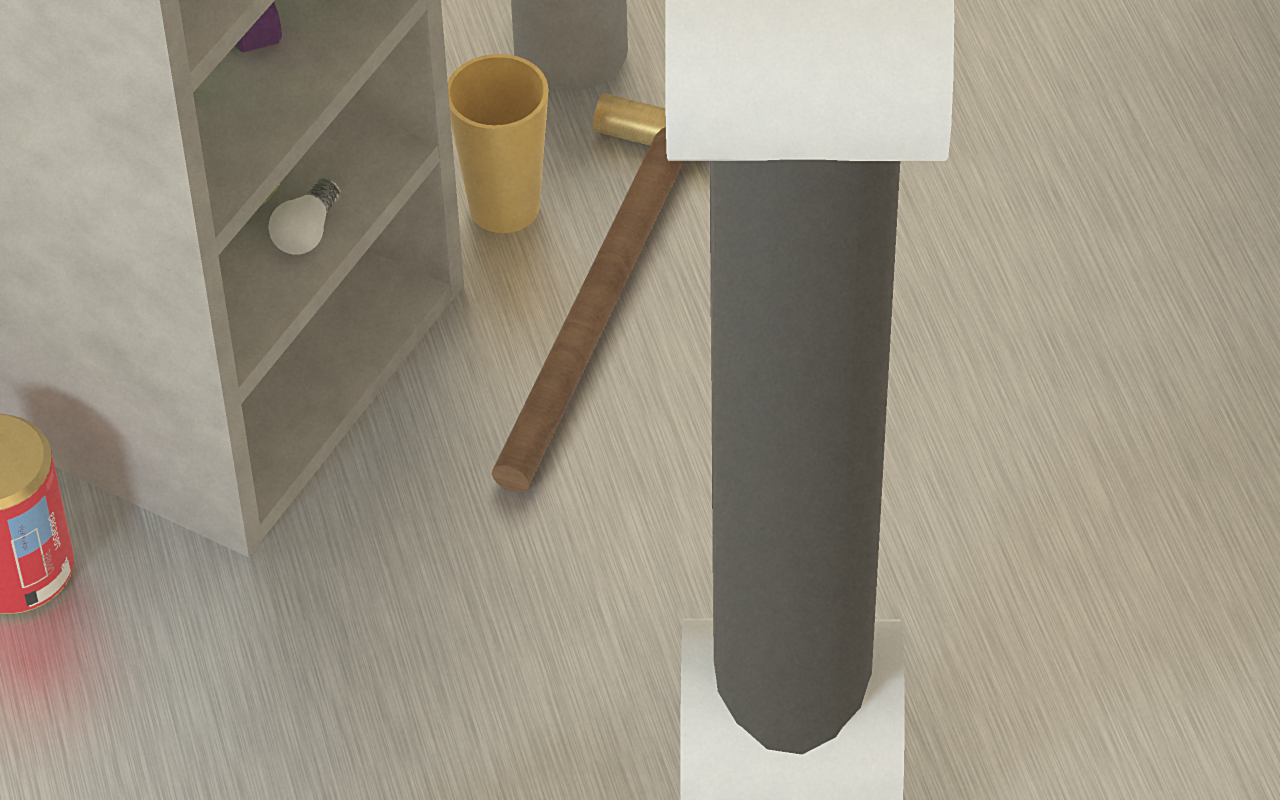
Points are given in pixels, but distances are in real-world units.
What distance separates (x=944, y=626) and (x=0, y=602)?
1.869 ft

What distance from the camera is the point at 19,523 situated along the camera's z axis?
2.292 m

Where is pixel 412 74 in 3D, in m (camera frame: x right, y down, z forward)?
(-0.138, -0.198, 2.359)

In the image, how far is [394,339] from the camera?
2.471 metres

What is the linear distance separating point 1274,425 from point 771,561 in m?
0.631

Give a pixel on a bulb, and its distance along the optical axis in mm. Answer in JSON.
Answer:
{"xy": [303, 218], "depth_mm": 2319}

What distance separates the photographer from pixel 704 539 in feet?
7.824

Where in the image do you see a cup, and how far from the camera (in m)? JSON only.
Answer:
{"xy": [500, 138], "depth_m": 2.463}

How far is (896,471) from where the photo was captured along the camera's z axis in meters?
2.416

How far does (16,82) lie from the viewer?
7.012 ft

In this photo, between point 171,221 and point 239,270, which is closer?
point 171,221

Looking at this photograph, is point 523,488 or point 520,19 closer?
point 523,488

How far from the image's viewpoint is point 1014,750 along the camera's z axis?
2.282 meters

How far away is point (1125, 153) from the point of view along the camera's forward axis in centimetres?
258.2

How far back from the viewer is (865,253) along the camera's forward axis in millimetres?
1714

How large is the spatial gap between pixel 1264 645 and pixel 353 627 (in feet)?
1.797

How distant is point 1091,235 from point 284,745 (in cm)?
64.1

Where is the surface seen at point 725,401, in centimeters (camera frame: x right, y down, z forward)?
(4.0, 0.1, 182.3)

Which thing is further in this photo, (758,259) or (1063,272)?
(1063,272)
